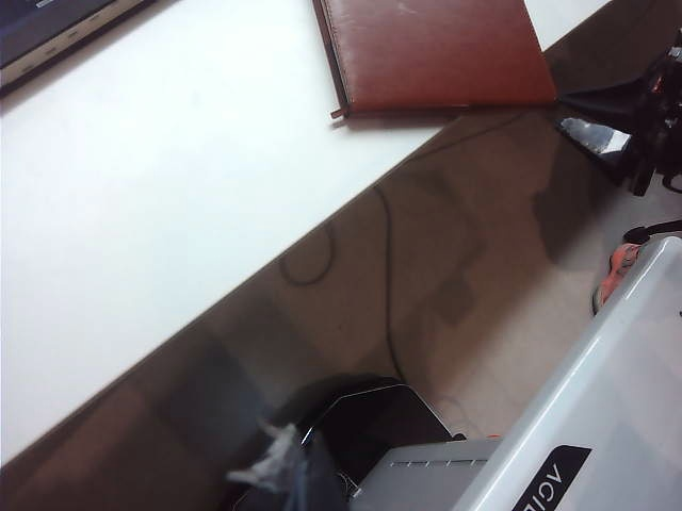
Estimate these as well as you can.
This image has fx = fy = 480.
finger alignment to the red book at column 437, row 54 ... right: 81 millimetres and up: 28 millimetres
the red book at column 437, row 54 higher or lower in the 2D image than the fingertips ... higher
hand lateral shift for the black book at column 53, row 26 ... left: 183 millimetres
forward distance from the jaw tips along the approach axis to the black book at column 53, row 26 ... 276 millimetres
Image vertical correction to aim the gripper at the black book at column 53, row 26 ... up
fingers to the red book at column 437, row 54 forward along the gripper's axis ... 391 millimetres
